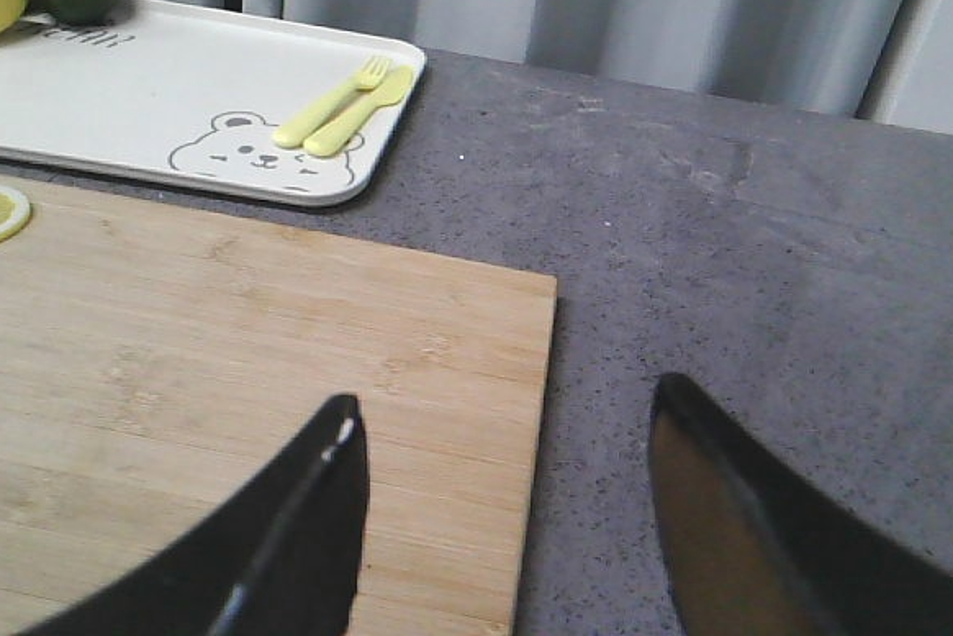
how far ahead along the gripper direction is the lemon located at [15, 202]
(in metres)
0.297

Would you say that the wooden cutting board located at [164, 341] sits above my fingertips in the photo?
yes

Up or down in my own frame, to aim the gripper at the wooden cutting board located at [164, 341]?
down

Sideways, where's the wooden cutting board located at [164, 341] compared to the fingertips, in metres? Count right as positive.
-0.152

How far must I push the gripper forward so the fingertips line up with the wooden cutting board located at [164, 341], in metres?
0.217

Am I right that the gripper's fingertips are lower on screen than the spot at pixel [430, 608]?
no

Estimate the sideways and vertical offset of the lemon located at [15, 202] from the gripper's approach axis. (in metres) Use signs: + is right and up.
(-0.255, -0.066)

